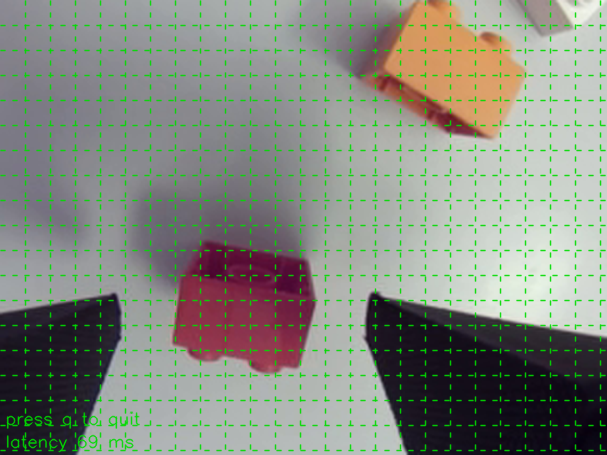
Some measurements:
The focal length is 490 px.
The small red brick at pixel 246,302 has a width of 31 millimeters.
